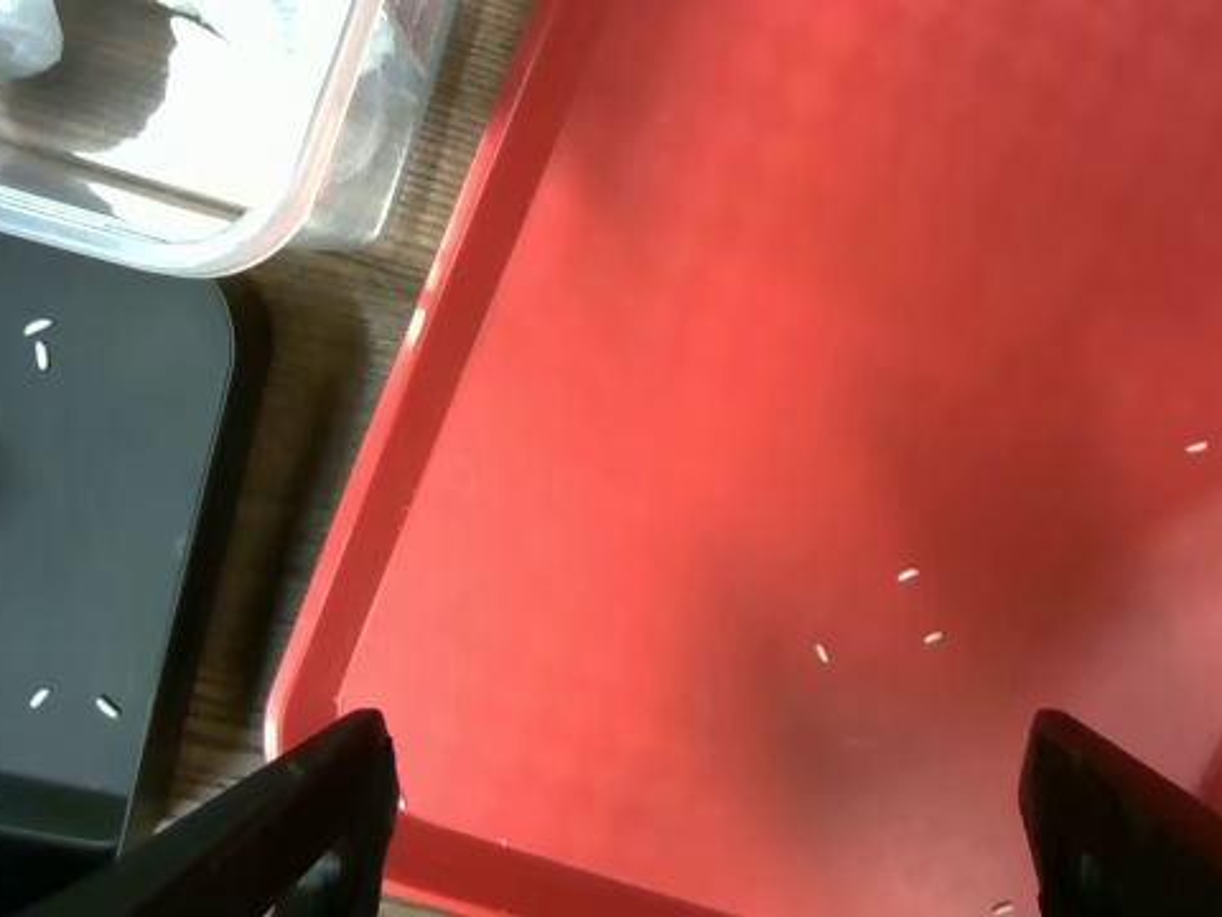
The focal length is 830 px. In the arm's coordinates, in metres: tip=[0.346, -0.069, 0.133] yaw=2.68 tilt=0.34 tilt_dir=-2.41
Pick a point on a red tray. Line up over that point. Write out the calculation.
Red tray: at (899, 258)
Where the gripper would land: (648, 509)
Offset right in the image ≈ 0.070 m
Offset up in the image ≈ 0.072 m
Image right, in the arm's axes = (cos(yaw), sin(yaw)) = (cos(2.68), sin(2.68)) = (-0.895, 0.445)
Image up, in the arm's axes = (-sin(yaw), cos(yaw)) = (-0.445, -0.895)
Move = offset right × image right + offset up × image up = 0.070 × (-0.895, 0.445) + 0.072 × (-0.445, -0.895) = (-0.095, -0.033) m
New position = tip + move = (0.346, -0.069) + (-0.095, -0.033) = (0.251, -0.102) m
Distance to move = √((-0.095)² + (-0.033)²) = 0.101 m
Lined up before the move (within 0.02 m)? 0.101 ≥ 0.02, so no
